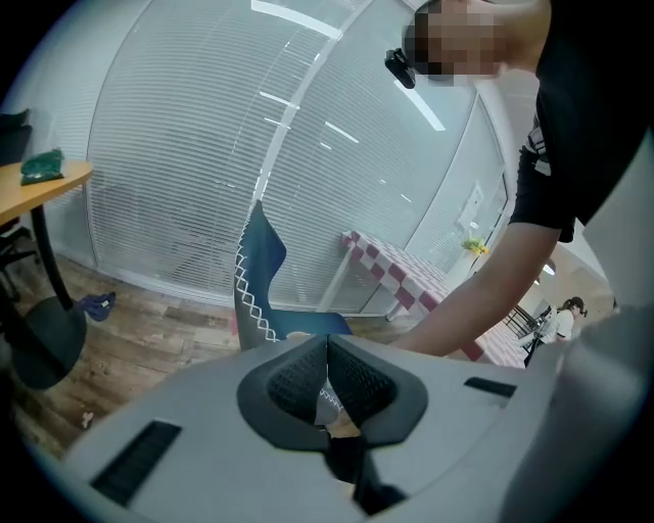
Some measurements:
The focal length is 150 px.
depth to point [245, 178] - 0.619 metres
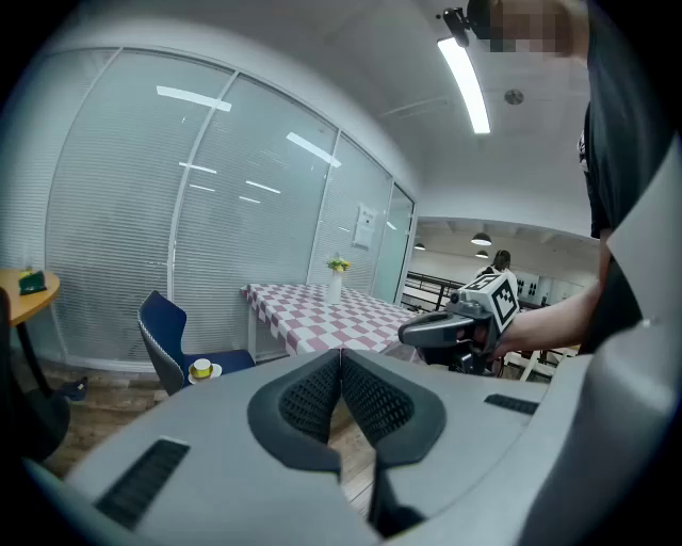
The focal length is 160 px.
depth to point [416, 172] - 2.786 metres
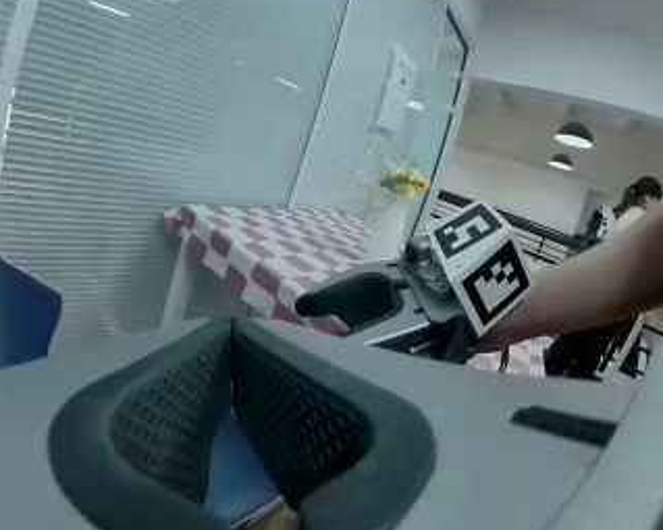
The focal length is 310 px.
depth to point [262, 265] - 0.800 metres
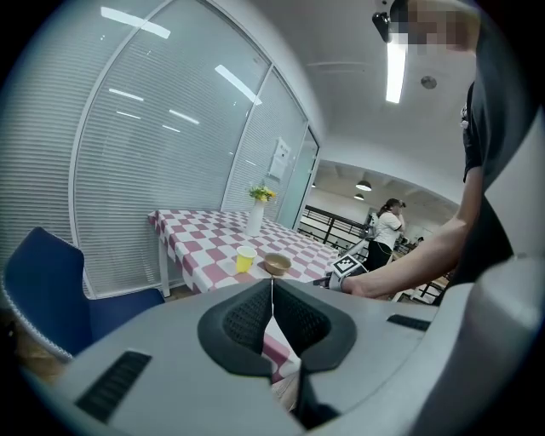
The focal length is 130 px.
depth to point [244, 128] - 1.089 metres
